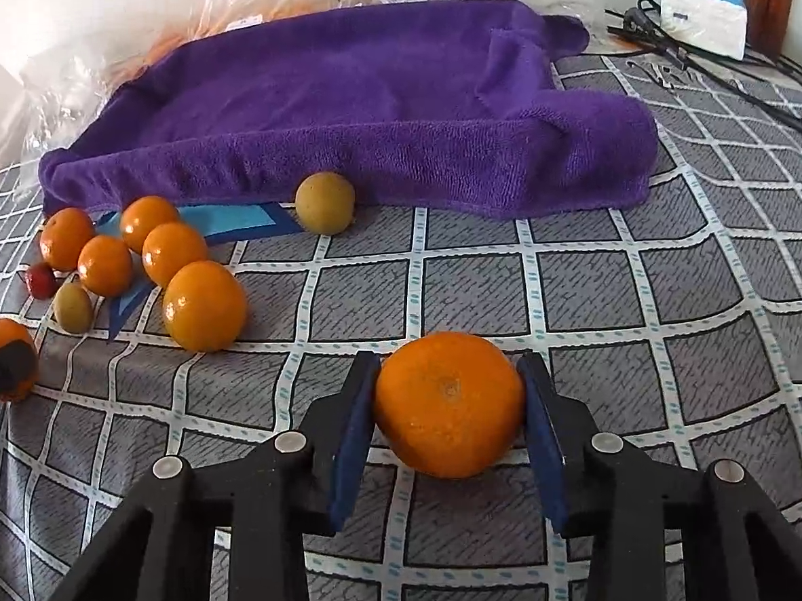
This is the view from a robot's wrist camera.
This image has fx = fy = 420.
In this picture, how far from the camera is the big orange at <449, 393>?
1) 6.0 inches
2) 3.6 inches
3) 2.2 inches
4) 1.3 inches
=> 2
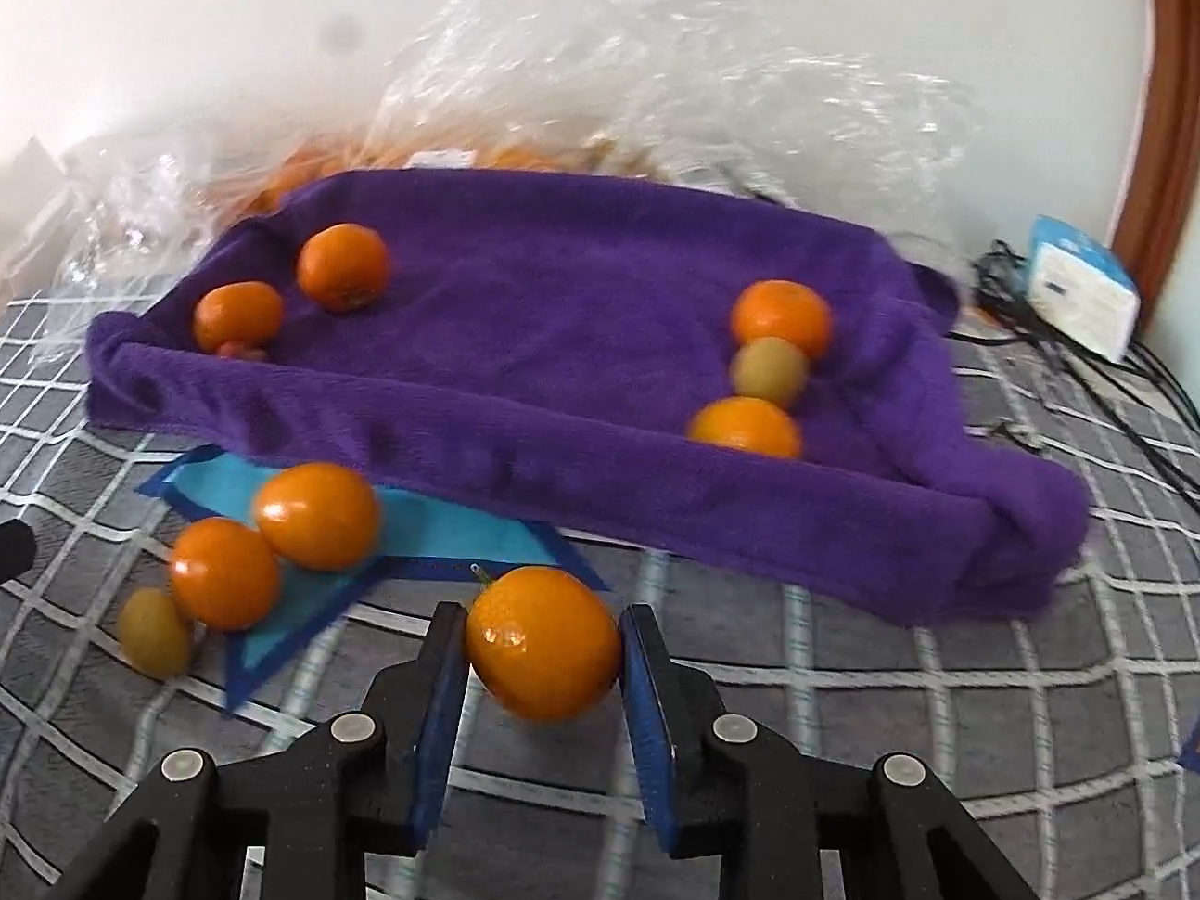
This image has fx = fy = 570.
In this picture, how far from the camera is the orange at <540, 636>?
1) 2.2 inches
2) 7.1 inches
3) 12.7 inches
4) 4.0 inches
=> 4
